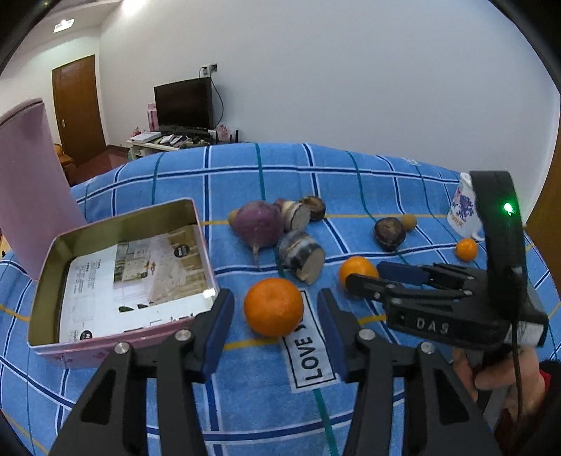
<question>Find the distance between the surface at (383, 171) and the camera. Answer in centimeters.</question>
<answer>Somewhere near 32.8 cm.</answer>
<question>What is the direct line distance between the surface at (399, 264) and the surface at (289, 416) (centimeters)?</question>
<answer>Somewhere around 17.3 cm.</answer>
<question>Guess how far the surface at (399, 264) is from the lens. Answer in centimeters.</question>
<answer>Roughly 19.3 cm.</answer>
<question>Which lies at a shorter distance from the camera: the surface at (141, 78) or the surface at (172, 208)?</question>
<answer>Should be the surface at (172, 208).</answer>
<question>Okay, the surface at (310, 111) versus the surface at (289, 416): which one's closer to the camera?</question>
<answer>The surface at (289, 416) sits closer.</answer>
